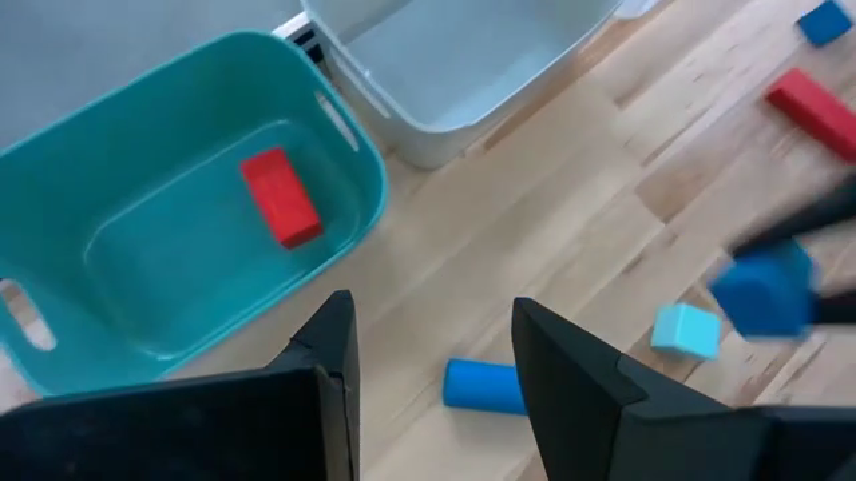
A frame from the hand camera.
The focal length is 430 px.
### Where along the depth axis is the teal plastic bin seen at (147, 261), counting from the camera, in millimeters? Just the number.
292

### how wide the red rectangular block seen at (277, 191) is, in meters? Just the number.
0.03

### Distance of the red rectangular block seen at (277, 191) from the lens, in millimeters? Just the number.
281

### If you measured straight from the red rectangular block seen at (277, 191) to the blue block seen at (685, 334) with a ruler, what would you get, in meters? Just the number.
0.28

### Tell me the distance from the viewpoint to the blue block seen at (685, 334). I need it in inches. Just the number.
11

